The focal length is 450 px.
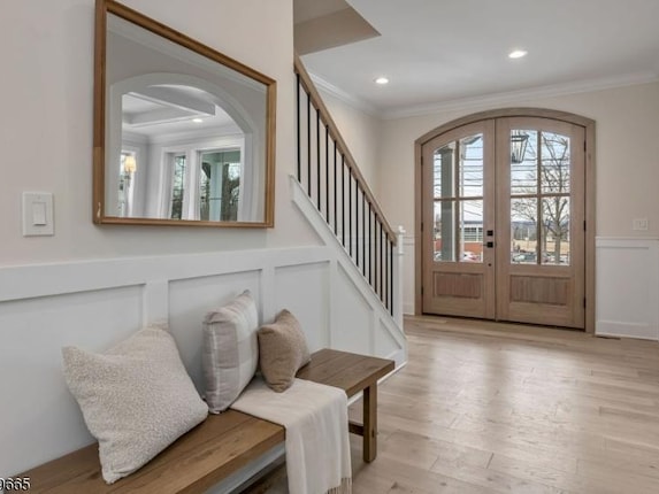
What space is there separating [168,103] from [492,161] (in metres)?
4.27

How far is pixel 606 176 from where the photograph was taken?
4585 mm

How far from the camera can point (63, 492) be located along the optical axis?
1168mm

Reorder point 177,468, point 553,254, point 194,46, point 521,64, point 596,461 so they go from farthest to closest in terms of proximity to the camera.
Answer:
point 553,254 → point 521,64 → point 596,461 → point 194,46 → point 177,468

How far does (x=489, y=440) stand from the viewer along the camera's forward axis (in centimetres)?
236

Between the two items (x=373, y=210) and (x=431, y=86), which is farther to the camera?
(x=431, y=86)

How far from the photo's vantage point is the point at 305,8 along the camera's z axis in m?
3.28

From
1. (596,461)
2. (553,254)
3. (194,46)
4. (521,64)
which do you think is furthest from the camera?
(553,254)

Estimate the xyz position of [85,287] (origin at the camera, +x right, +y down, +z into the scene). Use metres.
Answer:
(-0.76, 0.13, 1.42)

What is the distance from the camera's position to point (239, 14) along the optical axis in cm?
202

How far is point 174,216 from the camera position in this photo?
1738mm

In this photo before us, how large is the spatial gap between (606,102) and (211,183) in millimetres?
4455

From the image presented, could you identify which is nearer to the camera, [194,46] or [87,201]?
[87,201]

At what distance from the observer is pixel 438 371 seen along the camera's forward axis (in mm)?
3474

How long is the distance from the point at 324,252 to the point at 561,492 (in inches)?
62.8

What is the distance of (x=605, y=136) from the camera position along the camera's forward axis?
4.59 meters

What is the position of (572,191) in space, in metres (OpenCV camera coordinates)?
(2.60, -0.60, 4.77)

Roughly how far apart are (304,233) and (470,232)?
342cm

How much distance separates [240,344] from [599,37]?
12.1 feet

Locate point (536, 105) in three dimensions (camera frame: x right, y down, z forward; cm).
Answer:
(226, -155, 489)

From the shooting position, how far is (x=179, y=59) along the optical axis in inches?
67.5

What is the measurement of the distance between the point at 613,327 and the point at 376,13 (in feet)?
12.7

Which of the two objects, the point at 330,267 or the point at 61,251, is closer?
the point at 61,251
